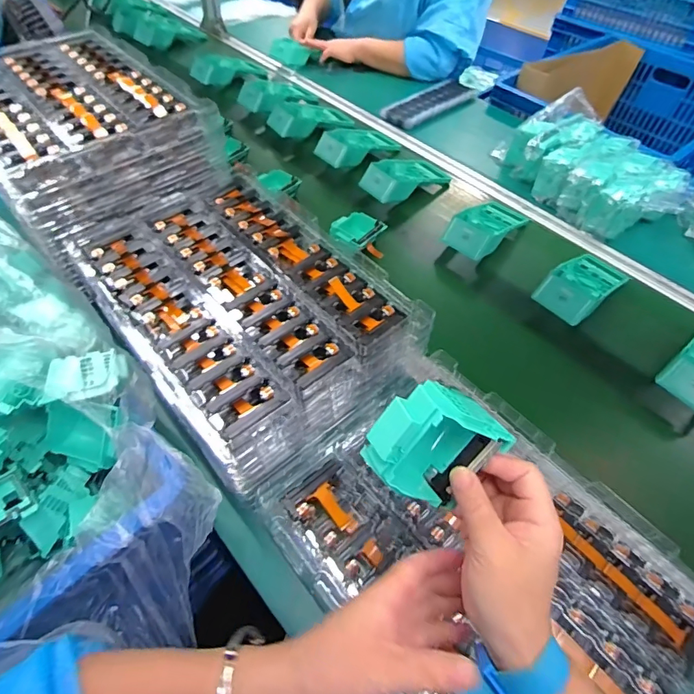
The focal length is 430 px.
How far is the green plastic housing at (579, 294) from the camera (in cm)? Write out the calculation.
Endpoints: (531, 296), (628, 278)
Real span ≈ 15.7 cm
Span in pixels = √((628 - 531)² + (296 - 278)²) = 99 px
Distance = focal length · real span / span in pixels = 430 · 15.7 / 99 = 68.2 cm
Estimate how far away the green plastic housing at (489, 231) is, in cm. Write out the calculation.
Endpoints: (442, 239), (528, 221)
Real span ≈ 15.9 cm
Span in pixels = √((528 - 442)² + (239 - 221)²) = 88 px
Distance = focal length · real span / span in pixels = 430 · 15.9 / 88 = 77.7 cm
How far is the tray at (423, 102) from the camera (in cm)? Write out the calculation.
Endpoints: (388, 123), (466, 86)
Real span ≈ 21.5 cm
Span in pixels = √((466 - 388)² + (123 - 86)²) = 86 px
Distance = focal length · real span / span in pixels = 430 · 21.5 / 86 = 107.5 cm
